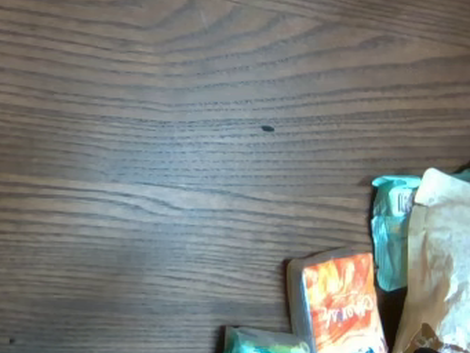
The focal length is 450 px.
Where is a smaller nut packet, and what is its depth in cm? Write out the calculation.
Location: (331, 290)
Edges: (291, 322), (377, 308)
Span in the image = sqrt((377 - 291)**2 + (322 - 308)**2) = 87 px
Physical span ~ 5.5 cm
Depth = focal length * physical span / span in the image = 450 * 5.5 / 87 = 28.4 cm
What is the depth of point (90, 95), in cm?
26.8
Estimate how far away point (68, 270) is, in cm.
26.6
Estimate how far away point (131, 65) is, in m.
0.273
